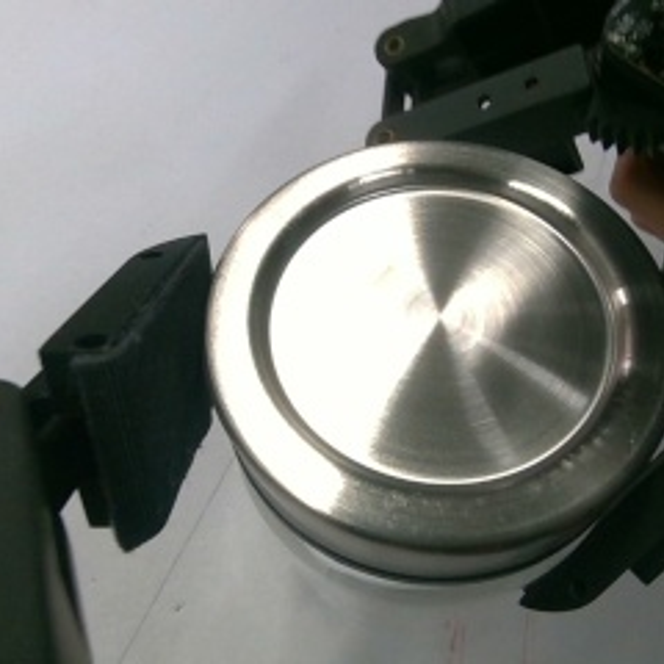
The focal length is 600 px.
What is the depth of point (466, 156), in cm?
10.0
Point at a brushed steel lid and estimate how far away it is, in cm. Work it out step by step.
Pixel: (441, 338)
Endpoints: (441, 145), (441, 579)
Span in pixels = 579 - 145 = 434 px
Real span ≈ 6.8 cm
Distance = focal length * real span / span in pixels = 600 * 6.8 / 434 = 9.4 cm
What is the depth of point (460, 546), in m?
0.076
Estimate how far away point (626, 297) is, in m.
0.091
